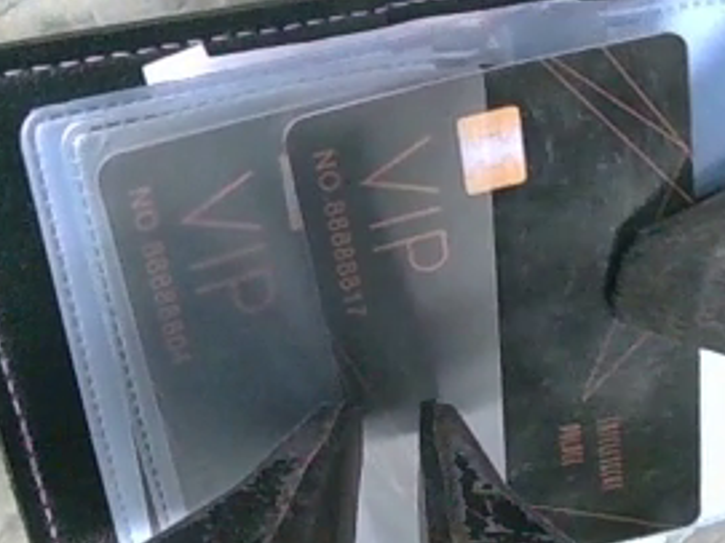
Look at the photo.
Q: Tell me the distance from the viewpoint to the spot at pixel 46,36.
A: 4.9 in.
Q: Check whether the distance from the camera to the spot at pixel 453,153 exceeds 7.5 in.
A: No.
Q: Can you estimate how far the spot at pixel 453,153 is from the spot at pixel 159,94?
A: 1.5 in.
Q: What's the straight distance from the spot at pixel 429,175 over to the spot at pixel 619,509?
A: 2.8 in.
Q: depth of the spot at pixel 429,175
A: 5.4 in.
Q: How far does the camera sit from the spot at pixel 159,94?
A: 4.9 in.
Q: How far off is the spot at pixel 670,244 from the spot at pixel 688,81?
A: 0.9 in.
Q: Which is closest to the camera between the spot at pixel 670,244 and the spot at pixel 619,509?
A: The spot at pixel 670,244.
